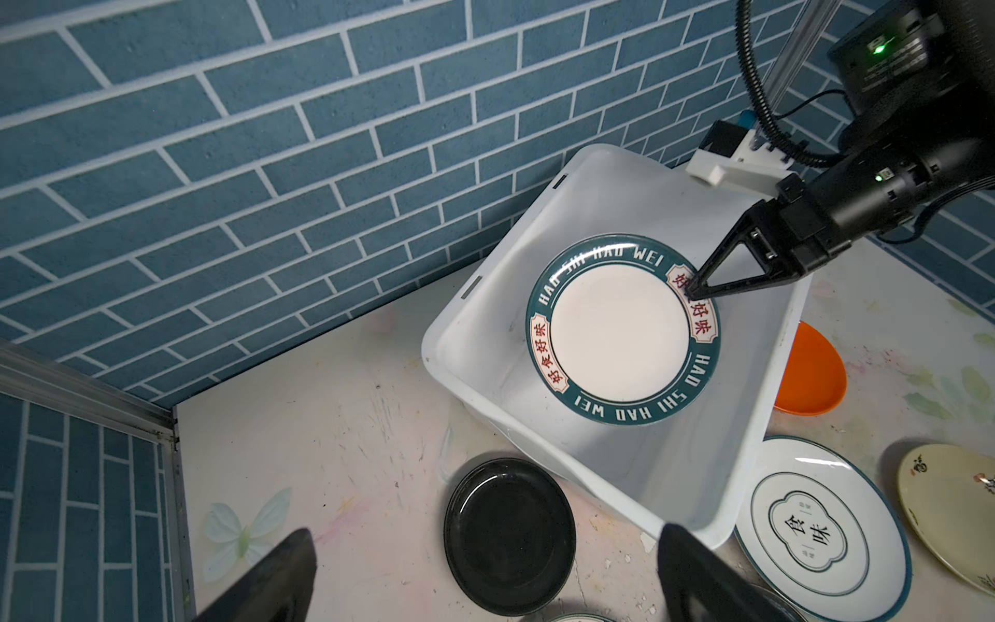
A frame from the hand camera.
Operator: Quick question: the white bin at pixel 668,471 or the lettered-rim plate at pixel 627,249, which is closer to the gripper's fingertips?
Robot: The lettered-rim plate
Operator: The black plate at pixel 509,534 doesn't move. Which way, right or left, does the white bin at pixel 668,471 need to travel in the image to reach it?
Robot: Left
Operator: As the frame is displayed, does the black plate at pixel 509,534 sit down or up from the lettered-rim plate at pixel 627,249?
Robot: Down
